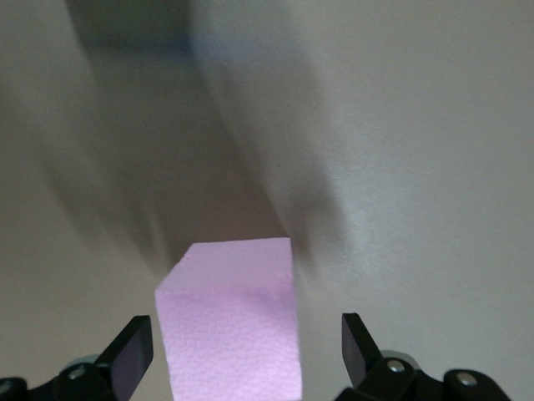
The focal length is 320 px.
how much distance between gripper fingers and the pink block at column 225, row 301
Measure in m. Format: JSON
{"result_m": 0.035}

